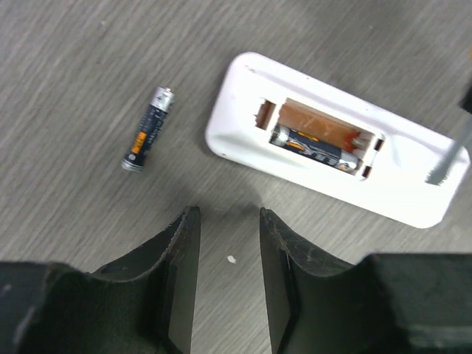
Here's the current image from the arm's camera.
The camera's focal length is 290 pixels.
**Question:** which is narrower irl: the loose battery or the white remote?
(A) the loose battery
(B) the white remote
**Answer:** (A)

**Question:** Which way along the image's horizontal axis does the white remote need to go to meet the loose battery? Choose left or right.
(A) right
(B) left
**Answer:** (B)

**Question:** Compared with the white remote, is the loose battery down or up in the picture?
(A) up
(B) down
**Answer:** (A)

